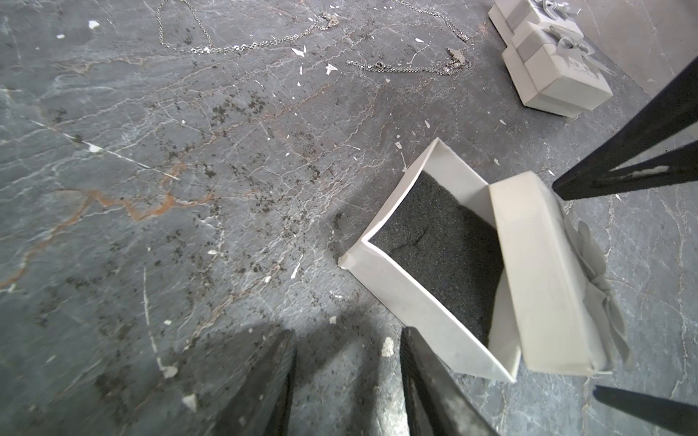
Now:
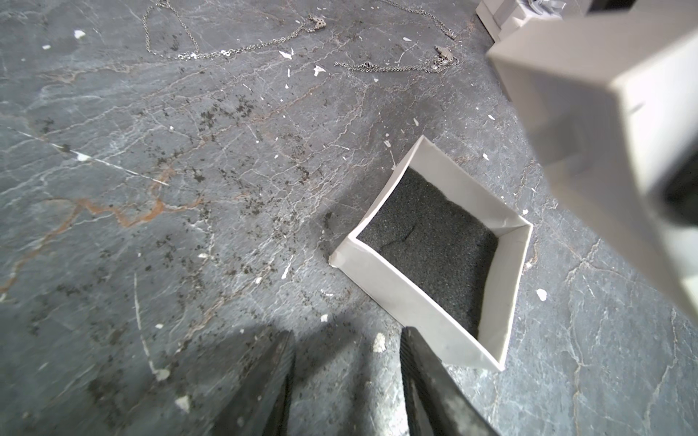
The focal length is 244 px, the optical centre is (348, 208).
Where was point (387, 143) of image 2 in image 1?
[398, 144]
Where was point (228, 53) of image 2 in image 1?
[241, 49]
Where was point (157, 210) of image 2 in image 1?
[167, 204]
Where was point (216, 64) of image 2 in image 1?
[229, 59]
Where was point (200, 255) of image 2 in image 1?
[209, 252]
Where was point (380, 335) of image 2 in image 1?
[388, 339]
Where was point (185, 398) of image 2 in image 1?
[193, 396]
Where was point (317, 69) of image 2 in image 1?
[330, 67]
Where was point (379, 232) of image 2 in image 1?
[390, 235]
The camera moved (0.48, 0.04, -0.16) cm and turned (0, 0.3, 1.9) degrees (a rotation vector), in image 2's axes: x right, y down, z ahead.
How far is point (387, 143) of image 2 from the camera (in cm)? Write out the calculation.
In image 1: (398, 144)
Lens distortion: small
Without the rotation = (398, 144) rotated by (0, -0.3, -1.9) degrees = (395, 142)
Disparity in x = 395 - 387 = 8 px, too small to triangulate
Depth by eye ≈ 16.7 cm
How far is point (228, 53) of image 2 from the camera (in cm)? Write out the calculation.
In image 1: (241, 49)
Lens distortion: small, but non-square pixels can throw off triangulation
Depth by eye ≈ 15.9 cm
